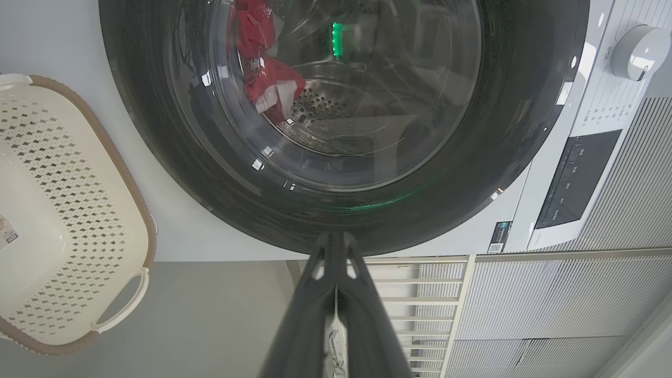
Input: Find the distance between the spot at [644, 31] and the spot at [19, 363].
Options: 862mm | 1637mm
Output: 862mm
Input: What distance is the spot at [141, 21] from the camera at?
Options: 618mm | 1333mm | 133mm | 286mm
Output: 286mm
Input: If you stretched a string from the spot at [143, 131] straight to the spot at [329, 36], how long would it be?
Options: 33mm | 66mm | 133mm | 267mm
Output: 267mm
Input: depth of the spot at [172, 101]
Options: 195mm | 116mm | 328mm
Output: 328mm
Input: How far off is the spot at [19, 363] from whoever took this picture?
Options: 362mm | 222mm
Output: 362mm
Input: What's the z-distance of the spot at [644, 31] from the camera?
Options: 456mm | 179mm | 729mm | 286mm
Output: 286mm
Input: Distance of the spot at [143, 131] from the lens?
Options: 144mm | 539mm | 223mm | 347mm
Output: 347mm
